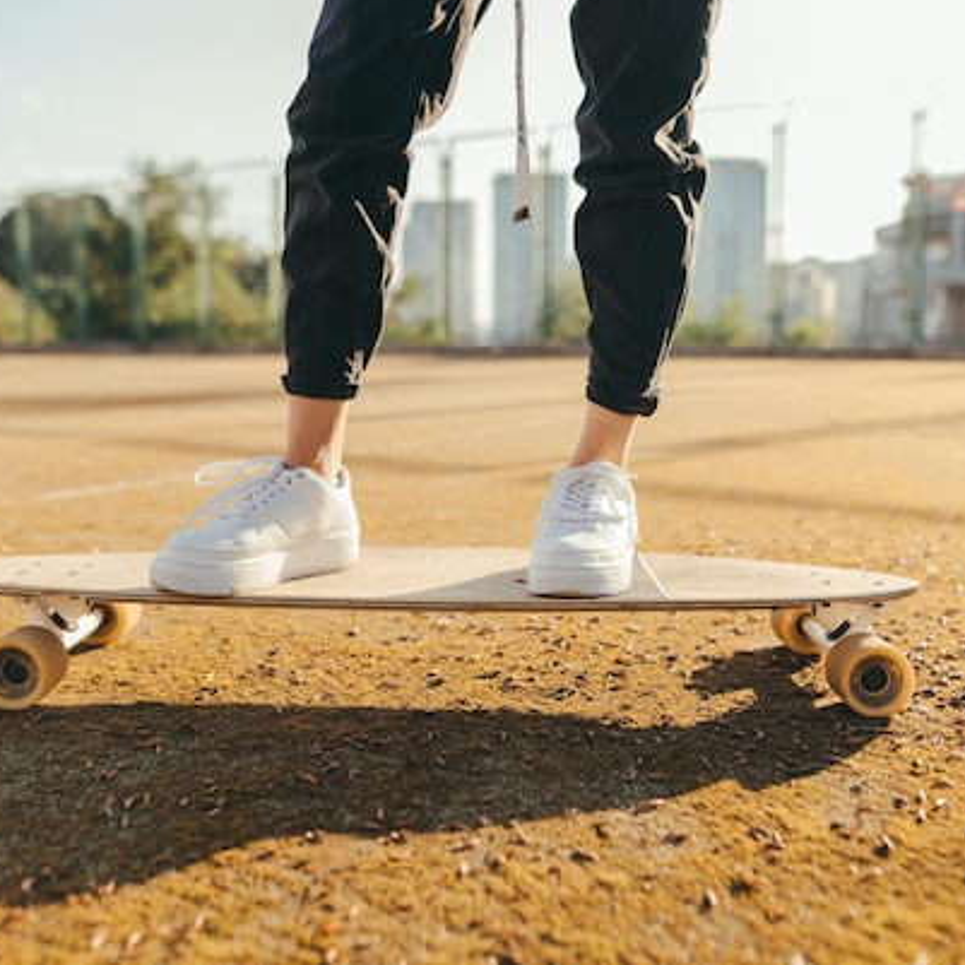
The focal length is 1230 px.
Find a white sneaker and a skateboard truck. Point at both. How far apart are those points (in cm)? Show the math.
White sneaker: at (261, 530), depth: about 123.9 cm
Skateboard truck: at (46, 646), depth: about 118.1 cm
Gap in the image plane: about 22.3 cm
Depth gap = 123.9 - 118.1 = 5.8 cm
Straight-line distance = sqrt(gap in the image plane^2 + depth gap^2) = sqrt(22.3^2 + 5.8^2) = 23.0 cm
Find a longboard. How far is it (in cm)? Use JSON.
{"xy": [417, 583], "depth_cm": 122.7}
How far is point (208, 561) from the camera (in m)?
1.190
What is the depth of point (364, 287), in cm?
134.3
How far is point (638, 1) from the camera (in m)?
1.286
